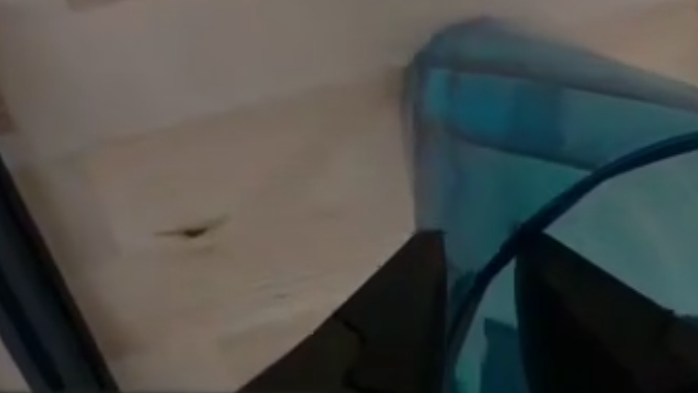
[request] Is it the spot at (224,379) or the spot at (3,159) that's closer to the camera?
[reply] The spot at (3,159)
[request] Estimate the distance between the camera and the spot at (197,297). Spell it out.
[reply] Twenty-nine centimetres
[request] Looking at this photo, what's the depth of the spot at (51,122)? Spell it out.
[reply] Twenty-five centimetres
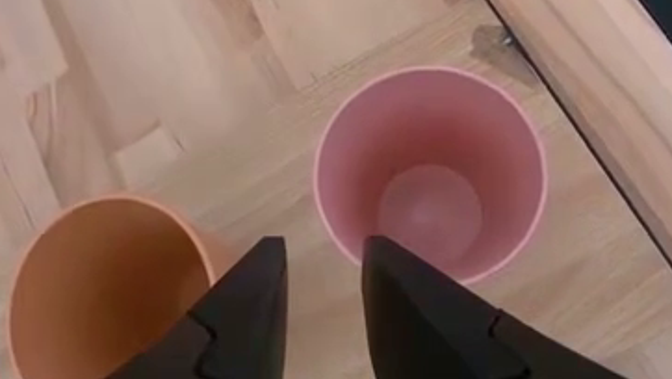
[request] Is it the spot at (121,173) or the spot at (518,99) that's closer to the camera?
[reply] The spot at (518,99)
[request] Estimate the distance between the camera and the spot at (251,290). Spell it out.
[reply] Eight centimetres
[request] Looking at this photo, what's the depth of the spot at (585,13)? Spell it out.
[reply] Thirty-eight centimetres
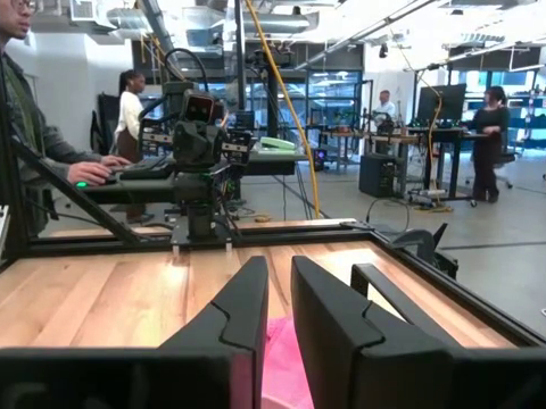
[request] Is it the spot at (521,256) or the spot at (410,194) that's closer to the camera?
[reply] The spot at (521,256)
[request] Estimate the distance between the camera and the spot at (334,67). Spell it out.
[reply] Five hundred seventy-three centimetres
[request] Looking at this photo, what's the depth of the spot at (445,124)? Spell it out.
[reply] Four hundred seventy-six centimetres
